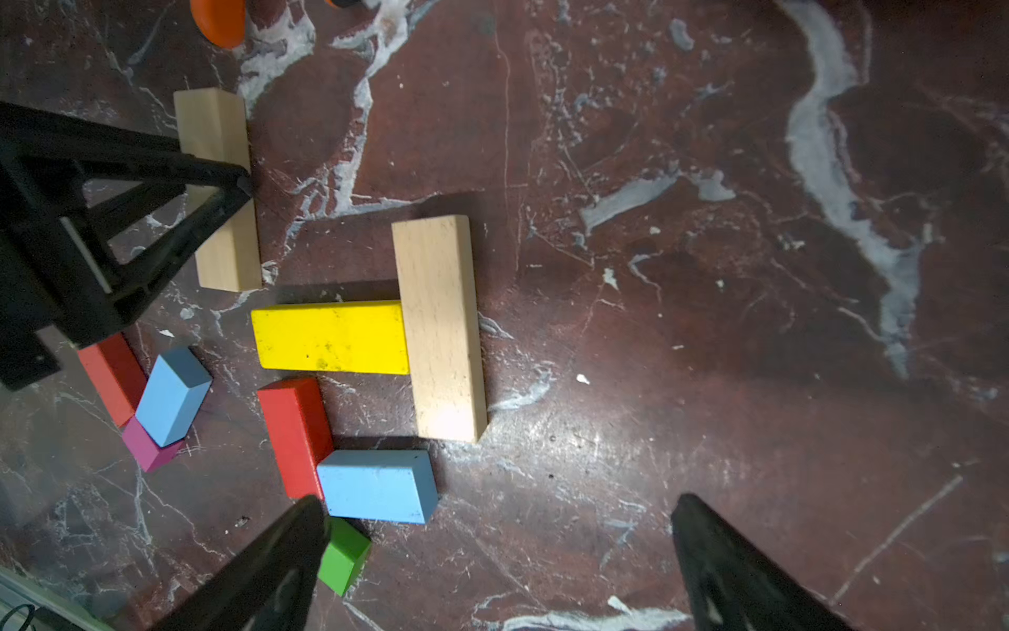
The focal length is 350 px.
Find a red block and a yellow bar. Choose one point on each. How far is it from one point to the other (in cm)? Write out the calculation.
Red block: at (289, 399), depth ≈ 18.5 cm
Yellow bar: at (334, 336), depth ≈ 16.7 cm
Difference across the image ≈ 4.5 cm
Depth difference = 18.5 - 16.7 = 1.8 cm
Distance = √(difference across the image² + depth difference²) = √(4.5² + 1.8²) = 4.8 cm
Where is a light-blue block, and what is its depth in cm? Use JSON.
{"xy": [376, 485], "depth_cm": 17.6}
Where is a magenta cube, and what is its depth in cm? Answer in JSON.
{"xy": [152, 456], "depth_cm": 23.9}
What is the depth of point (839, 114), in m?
0.106
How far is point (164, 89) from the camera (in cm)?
19.2
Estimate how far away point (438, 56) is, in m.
0.141
